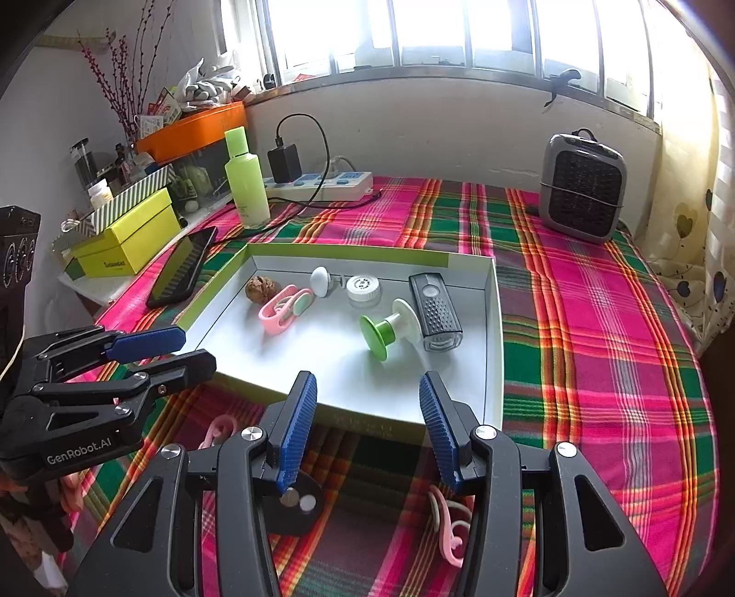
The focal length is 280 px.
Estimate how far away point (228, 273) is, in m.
0.25
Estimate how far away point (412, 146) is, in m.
0.50
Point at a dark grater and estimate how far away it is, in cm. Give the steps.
Pixel: (435, 310)
Endpoints: (417, 315), (454, 307)
Apparent span = √((454 − 417)² + (315 − 307)²) = 38 px
Physical span ≈ 2.7 cm
Depth = focal length × physical span / apparent span = 280 × 2.7 / 38 = 19.9 cm
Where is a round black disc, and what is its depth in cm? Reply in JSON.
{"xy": [299, 508], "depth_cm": 11.6}
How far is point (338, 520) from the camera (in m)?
0.12
